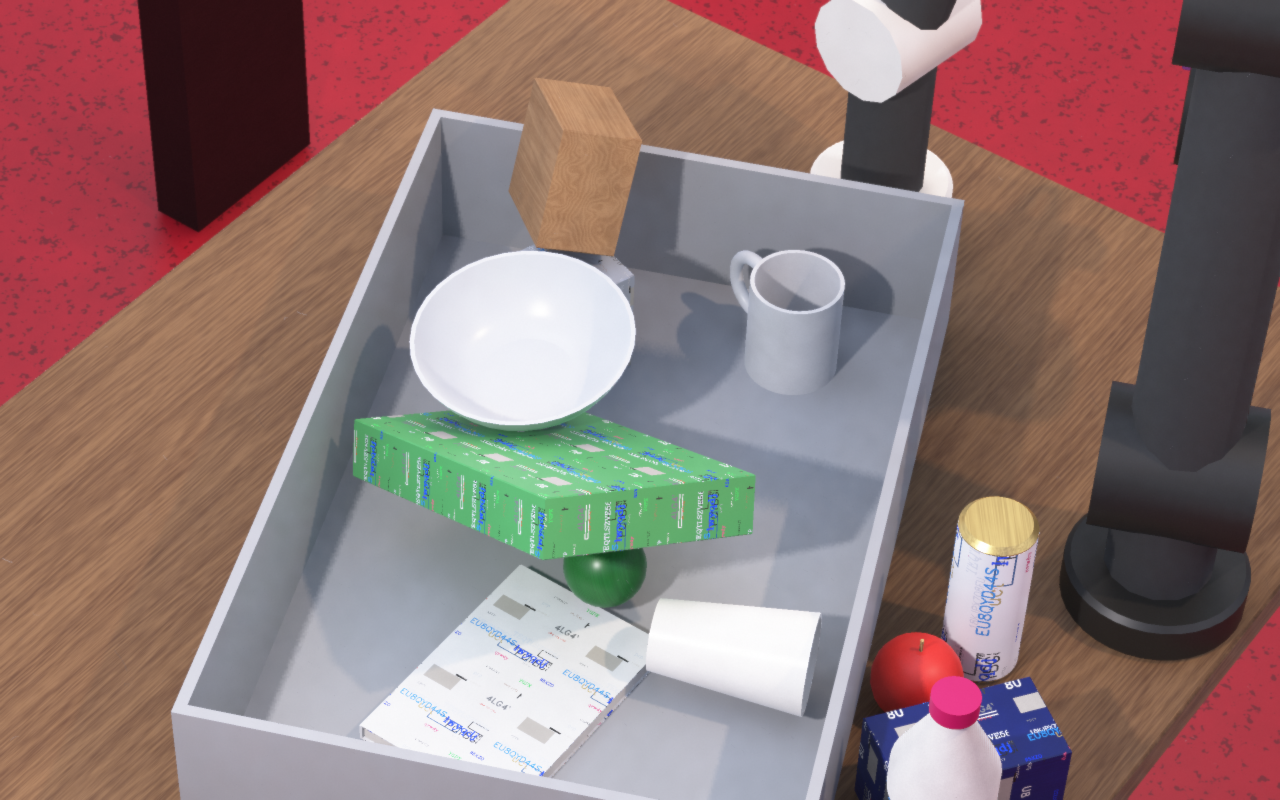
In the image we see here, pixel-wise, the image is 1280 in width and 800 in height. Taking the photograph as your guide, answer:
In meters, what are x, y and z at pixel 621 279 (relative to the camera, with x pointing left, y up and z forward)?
(0.013, 0.086, 2.325)

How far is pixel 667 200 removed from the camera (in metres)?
2.416

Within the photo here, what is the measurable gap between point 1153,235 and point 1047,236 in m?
0.083

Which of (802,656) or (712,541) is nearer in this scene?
(802,656)

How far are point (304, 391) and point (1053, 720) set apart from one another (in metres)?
0.625

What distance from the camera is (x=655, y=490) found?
2079 millimetres

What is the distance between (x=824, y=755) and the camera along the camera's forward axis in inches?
78.34

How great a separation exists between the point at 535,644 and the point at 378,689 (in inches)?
4.30

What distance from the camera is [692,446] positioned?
2339 mm

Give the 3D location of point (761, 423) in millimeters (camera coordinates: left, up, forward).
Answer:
(-88, -17, 2357)

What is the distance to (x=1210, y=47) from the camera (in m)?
1.884

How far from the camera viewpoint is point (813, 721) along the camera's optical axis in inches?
85.04

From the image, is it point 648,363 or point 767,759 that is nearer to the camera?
point 767,759

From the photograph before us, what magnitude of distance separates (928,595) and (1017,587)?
131 mm

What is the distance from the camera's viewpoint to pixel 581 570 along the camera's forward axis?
85.85 inches

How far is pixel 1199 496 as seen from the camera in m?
2.117

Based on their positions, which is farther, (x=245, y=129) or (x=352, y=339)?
(x=245, y=129)
